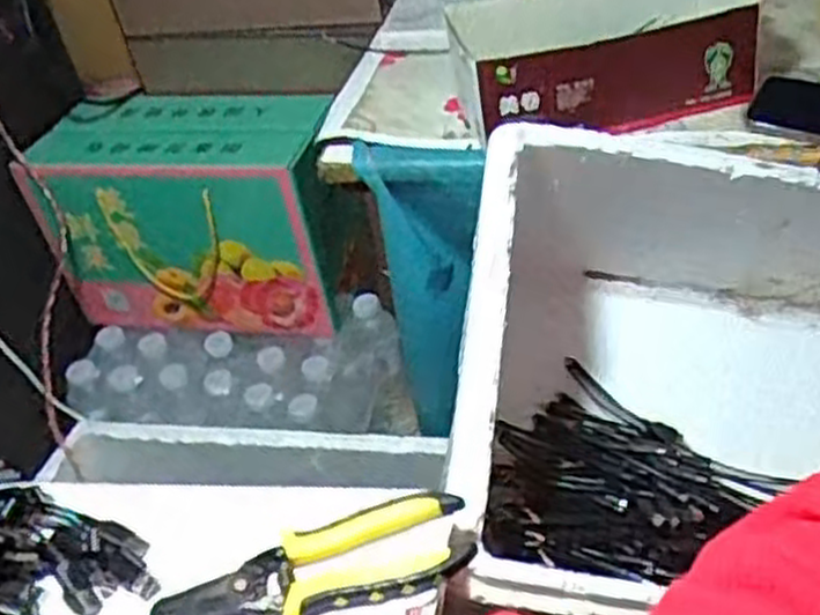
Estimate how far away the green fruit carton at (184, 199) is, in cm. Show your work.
Edge pixels: (53, 198), (336, 199)
True span ≈ 33.5 cm
Apparent span = √((336 - 53)² + (199 - 198)²) = 283 px
Focal length ≈ 930 px
Distance from the camera = focal length × true span / apparent span = 930 × 33.5 / 283 = 110.1 cm
